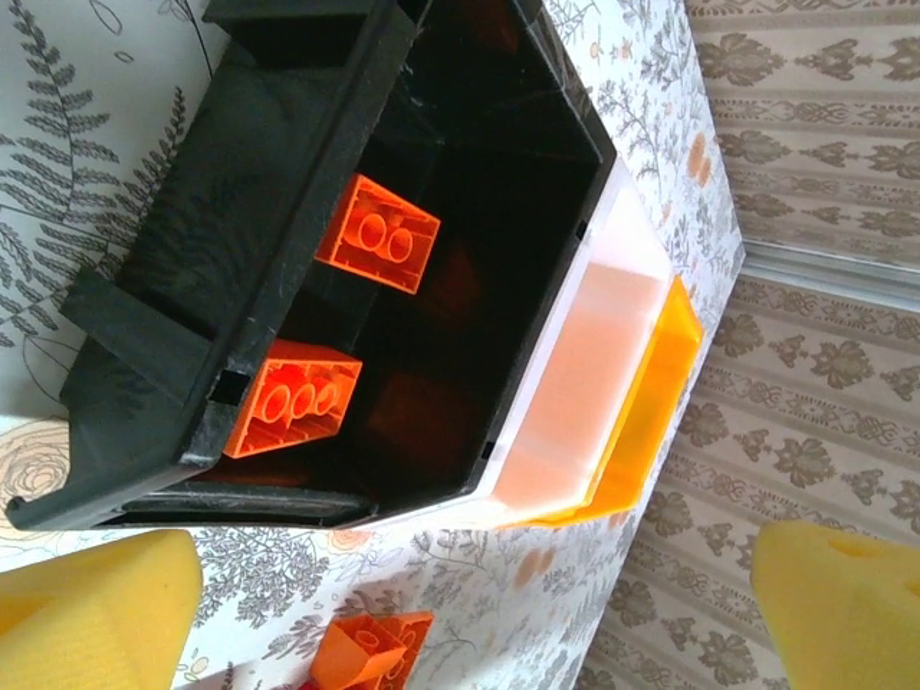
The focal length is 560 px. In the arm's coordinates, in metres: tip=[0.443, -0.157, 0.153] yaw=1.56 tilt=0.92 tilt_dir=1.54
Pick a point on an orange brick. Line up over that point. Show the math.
Orange brick: pixel (367, 650)
Spot straight below the gripper: (119, 343)
Gap right in the picture ≈ 0.058 m
Gap up in the picture ≈ -0.197 m
Picture right, in the arm's axes = (cos(yaw), sin(yaw)) = (cos(1.56), sin(1.56)) = (0.011, 1.000)
Picture up, in the arm's axes = (-sin(yaw), cos(yaw)) = (-1.000, 0.011)
Move = gap right · picture right + gap up · picture up = 0.058 · (0.011, 1.000) + (-0.197) · (-1.000, 0.011) = (0.198, 0.056) m
New position = tip + move = (0.443, -0.157) + (0.198, 0.056) = (0.641, -0.101) m
Distance to move = √(0.198² + 0.056²) = 0.206 m
Lined up already (within 0.02 m)? 0.206 ≥ 0.02, so no
